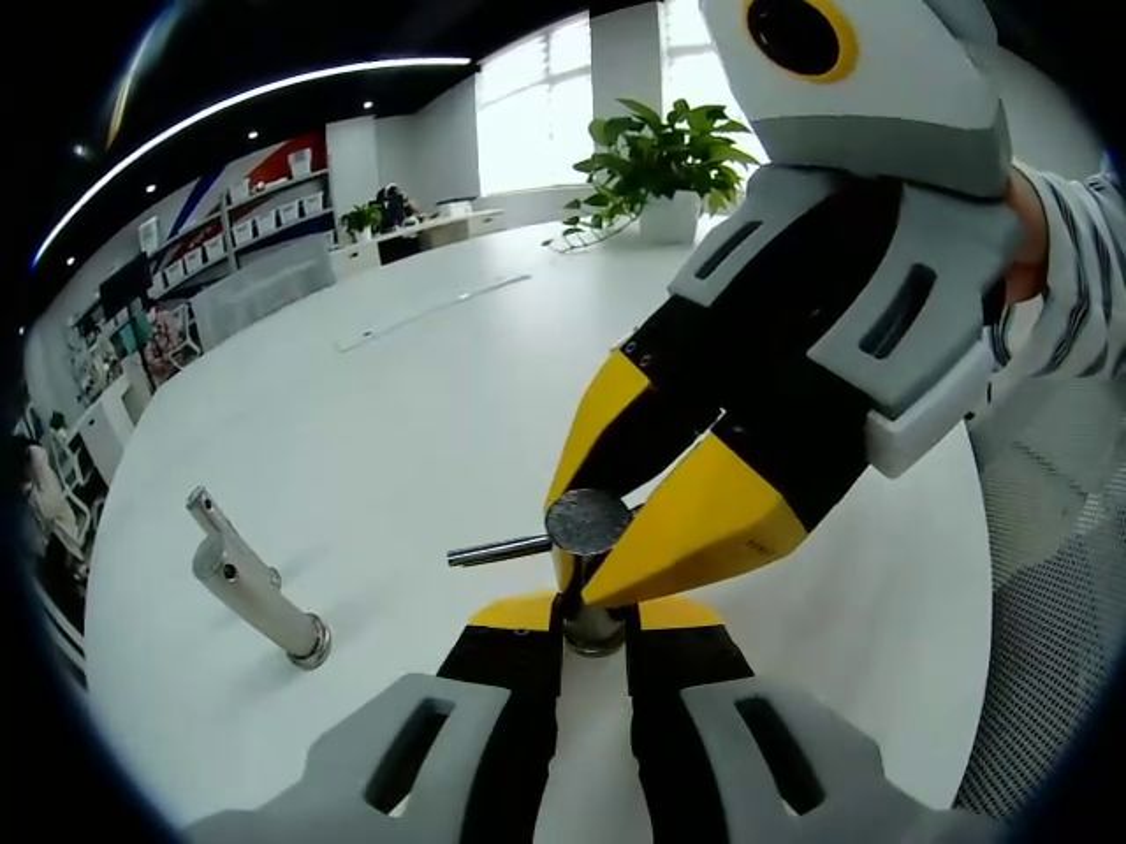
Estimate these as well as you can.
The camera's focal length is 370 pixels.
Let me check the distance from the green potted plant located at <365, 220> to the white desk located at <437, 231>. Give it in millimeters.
747
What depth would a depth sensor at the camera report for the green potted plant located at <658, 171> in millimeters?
604
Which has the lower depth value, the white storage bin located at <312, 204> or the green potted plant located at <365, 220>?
green potted plant
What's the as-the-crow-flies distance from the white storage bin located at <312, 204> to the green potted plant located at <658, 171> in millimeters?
4620
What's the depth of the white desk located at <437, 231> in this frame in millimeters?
2840
